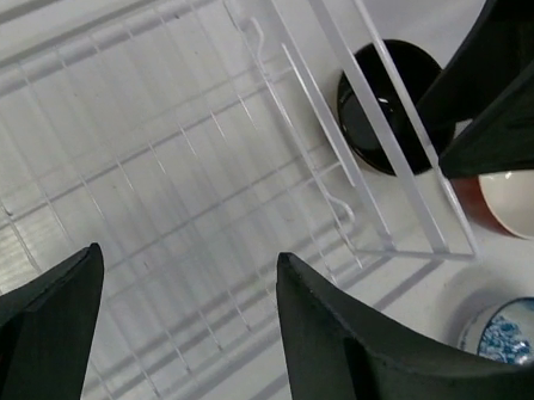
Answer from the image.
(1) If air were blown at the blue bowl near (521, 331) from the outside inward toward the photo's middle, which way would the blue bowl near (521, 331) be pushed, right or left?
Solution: left
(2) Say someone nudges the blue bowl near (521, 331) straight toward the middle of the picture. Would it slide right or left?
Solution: left
